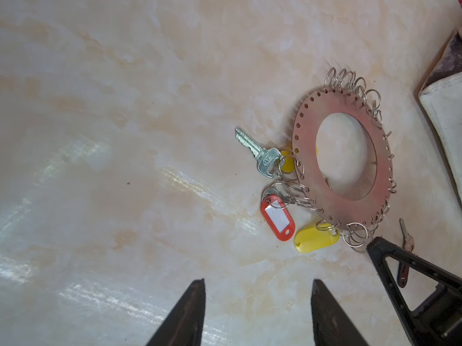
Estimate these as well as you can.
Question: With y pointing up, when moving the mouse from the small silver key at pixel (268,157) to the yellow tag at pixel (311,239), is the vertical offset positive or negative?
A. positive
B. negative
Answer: B. negative

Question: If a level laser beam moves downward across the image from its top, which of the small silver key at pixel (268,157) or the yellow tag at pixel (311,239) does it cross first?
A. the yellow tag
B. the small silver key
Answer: B. the small silver key

